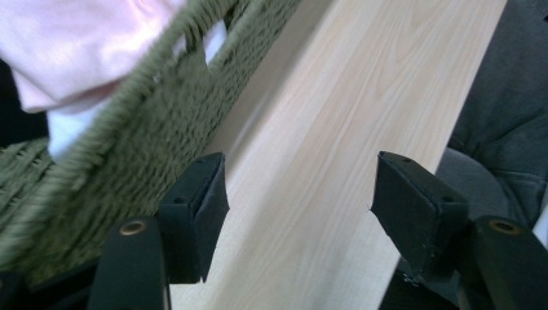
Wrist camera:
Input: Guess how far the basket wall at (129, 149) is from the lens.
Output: 0.108 metres
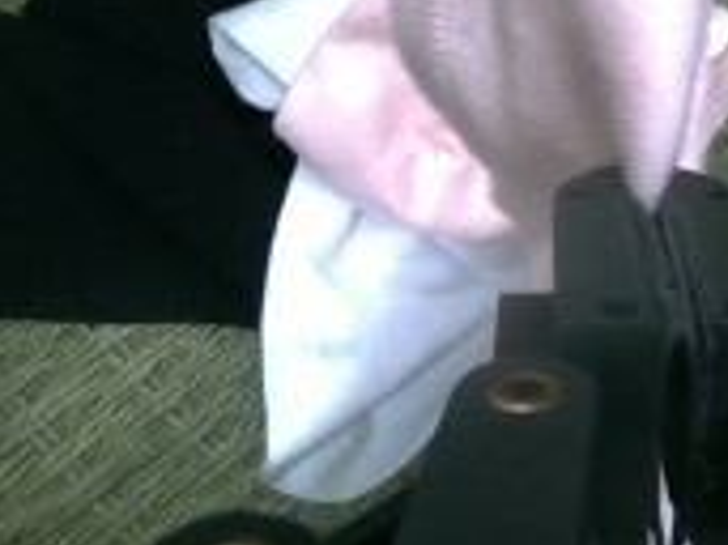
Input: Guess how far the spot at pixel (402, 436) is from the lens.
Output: 0.254 metres
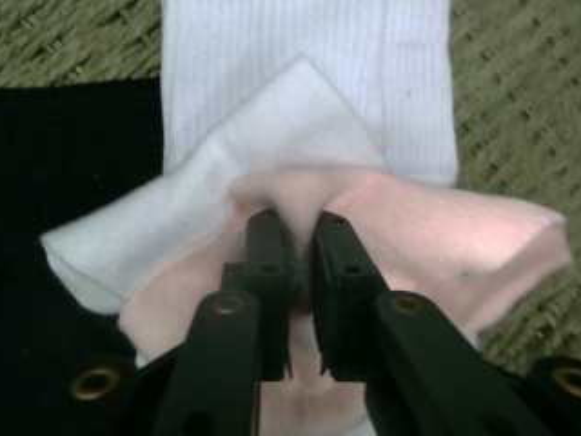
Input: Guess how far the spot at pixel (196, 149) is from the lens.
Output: 0.099 metres
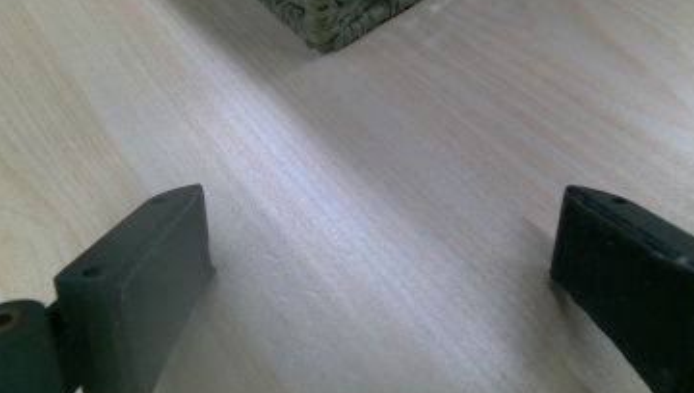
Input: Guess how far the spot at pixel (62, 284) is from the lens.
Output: 0.062 metres
